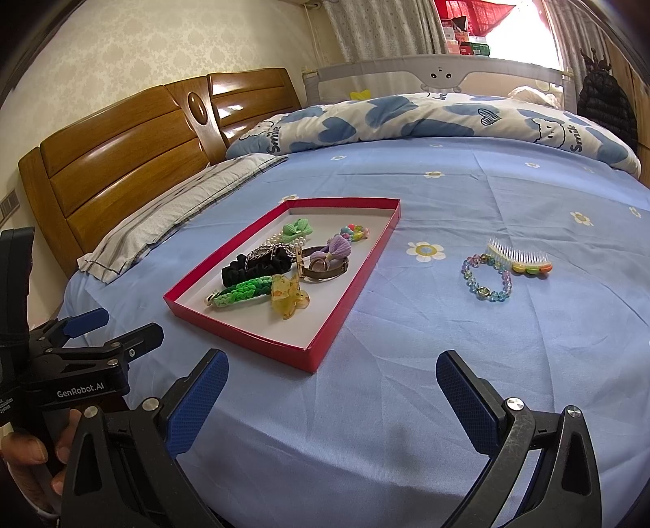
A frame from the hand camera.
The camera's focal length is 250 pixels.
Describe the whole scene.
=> A bed with a brown wooden headboard is covered by a blue sheet dotted with daisies, with a patterned quilt lying across the far part of it. An open red box with a white inside holds a pile of hair ties and other small accessories, and a beaded bracelet and a comb lie on the sheet beside it. Black gripper jaws with blue pads reach in from the bottom of the view.
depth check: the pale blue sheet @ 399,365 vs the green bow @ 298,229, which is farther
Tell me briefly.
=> Looks like the green bow.
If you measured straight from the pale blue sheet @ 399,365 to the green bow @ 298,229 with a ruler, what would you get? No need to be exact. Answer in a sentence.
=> I get 233 millimetres.
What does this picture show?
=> It shows black gripper jaws in front of a bed where a red box holds small accessories, with a bracelet and a comb lying on the blue sheet.
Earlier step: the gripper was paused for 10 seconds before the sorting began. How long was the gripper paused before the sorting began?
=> It was paused for 10 seconds.
